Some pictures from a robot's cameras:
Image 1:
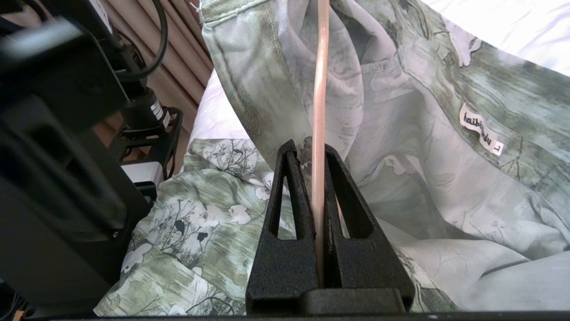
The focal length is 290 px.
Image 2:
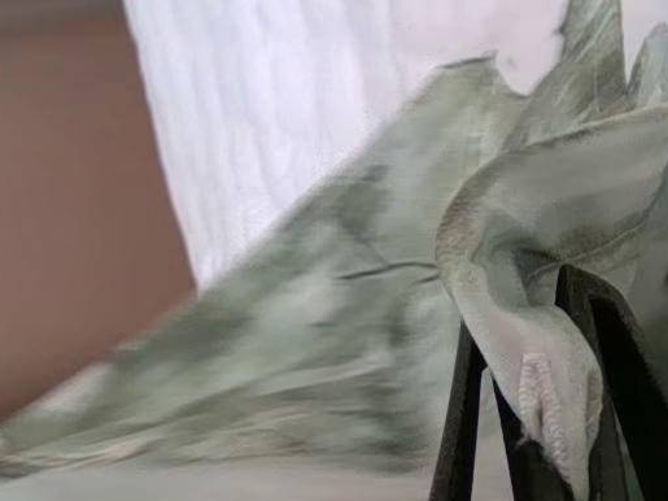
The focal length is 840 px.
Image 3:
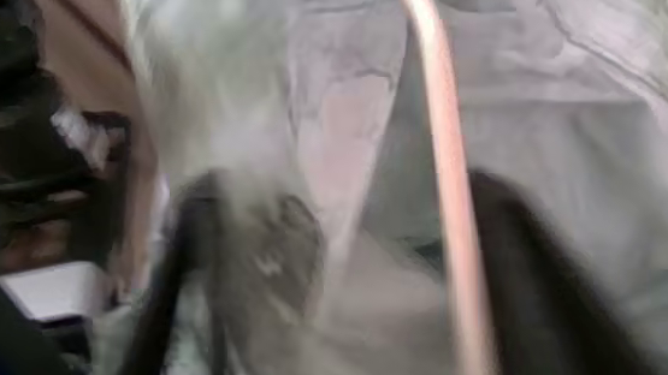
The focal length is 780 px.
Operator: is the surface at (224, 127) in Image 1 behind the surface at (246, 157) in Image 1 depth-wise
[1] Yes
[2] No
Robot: [1] Yes
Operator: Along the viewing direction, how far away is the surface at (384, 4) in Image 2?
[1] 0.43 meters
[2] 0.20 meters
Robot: [1] 0.43 meters
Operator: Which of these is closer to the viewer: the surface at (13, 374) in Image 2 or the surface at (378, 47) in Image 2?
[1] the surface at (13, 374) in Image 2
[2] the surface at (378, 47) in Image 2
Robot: [2] the surface at (378, 47) in Image 2
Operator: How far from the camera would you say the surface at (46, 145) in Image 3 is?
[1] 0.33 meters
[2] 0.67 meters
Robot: [2] 0.67 meters
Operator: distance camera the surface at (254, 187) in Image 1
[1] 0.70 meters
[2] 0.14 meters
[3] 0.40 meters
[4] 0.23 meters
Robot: [3] 0.40 meters
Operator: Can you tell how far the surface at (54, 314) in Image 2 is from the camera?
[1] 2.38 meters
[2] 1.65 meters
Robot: [2] 1.65 meters
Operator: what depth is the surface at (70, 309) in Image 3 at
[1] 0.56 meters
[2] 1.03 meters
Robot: [1] 0.56 meters
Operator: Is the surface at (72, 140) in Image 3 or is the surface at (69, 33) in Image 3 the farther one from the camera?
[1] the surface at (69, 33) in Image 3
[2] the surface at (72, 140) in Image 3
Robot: [1] the surface at (69, 33) in Image 3
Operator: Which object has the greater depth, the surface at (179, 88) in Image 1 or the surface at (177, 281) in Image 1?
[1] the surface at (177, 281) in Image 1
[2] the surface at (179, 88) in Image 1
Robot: [2] the surface at (179, 88) in Image 1
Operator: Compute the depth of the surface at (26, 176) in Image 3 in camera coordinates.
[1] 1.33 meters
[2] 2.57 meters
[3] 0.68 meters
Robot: [3] 0.68 meters
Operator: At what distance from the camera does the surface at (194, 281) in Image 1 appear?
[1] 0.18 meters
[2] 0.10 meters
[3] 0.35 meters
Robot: [3] 0.35 meters
